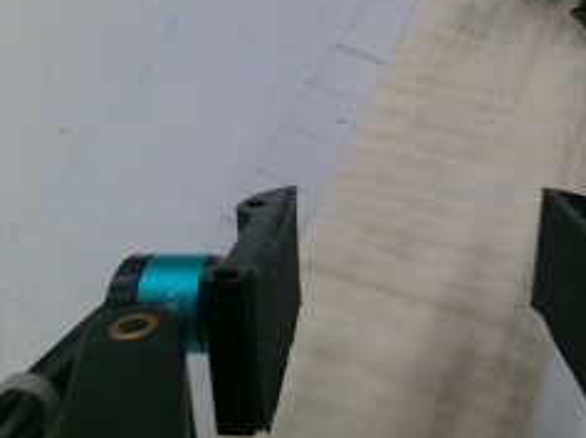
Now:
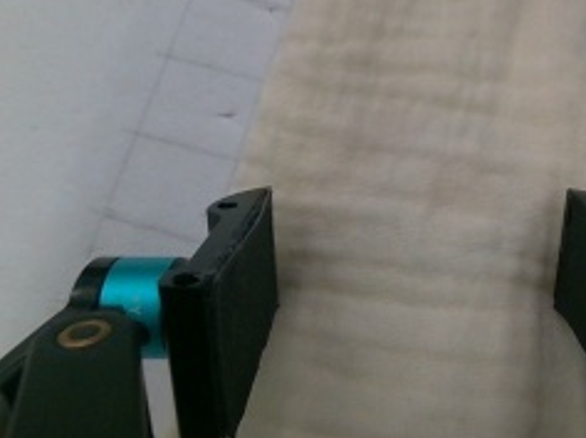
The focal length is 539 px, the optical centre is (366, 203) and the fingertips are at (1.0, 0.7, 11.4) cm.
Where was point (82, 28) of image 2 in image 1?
[258, 63]
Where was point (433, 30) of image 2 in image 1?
[476, 70]
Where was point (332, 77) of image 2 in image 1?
[408, 87]
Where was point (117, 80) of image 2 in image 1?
[274, 94]
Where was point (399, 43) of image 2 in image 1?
[453, 73]
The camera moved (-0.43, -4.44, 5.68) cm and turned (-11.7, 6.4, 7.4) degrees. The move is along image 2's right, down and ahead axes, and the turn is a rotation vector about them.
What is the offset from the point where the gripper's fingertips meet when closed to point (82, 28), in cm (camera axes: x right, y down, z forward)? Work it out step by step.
Match in image 1: (258, 63)
Lens distortion: small
Without the rotation = (258, 63) rotated by (11.7, -6.4, -7.4) degrees = (156, -48)
Shift in y = -48 - 28 = -76 px
Pixels from centre = -48 - 203 = -251 px
Depth = (focal length · move down - pixels from centre · move ahead) / shift = (539 · (-4.44) - (-251) · 5.68) / (-76) = (-2393.16 - (-1425.68)) / (-76) = -967.48 / (-76) = 12.7 cm
Right of the camera = (x - centre x) · depth / focal length = (82 - 366) · 12.7 / 539 = -6.7 cm
Down from the camera = (y - centre y) · depth / focal length = (28 - 203) · 12.7 / 539 = -4.1 cm
From the fingertips = (right, down, depth) - fingertips = (-6.7, -4.1, 12.7) - (1.0, 0.7, 11.4) = (-7.7, -4.8, 1.3) cm
Between the fingers? no
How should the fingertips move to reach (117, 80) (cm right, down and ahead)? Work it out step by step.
Match in image 1: (274, 94)
Lens distortion: small
Without the rotation = (274, 94) rotated by (11.7, -6.4, -7.4) degrees = (180, -14)
Shift in y = -14 - 80 = -94 px
Pixels from centre = -14 - 203 = -217 px
Depth = (focal length · move down - pixels from centre · move ahead) / shift = (539 · (-4.44) - (-217) · 5.68) / (-94) = (-2393.16 - (-1232.56)) / (-94) = -1160.6 / (-94) = 12.3 cm
Right of the camera = (x - centre x) · depth / focal length = (117 - 366) · 12.3 / 539 = -5.7 cm
Down from the camera = (y - centre y) · depth / focal length = (80 - 203) · 12.3 / 539 = -2.8 cm
From the fingertips = (right, down, depth) - fingertips = (-5.7, -2.8, 12.3) - (1.0, 0.7, 11.4) = (-6.7, -3.5, 0.9) cm
Between the fingers? no
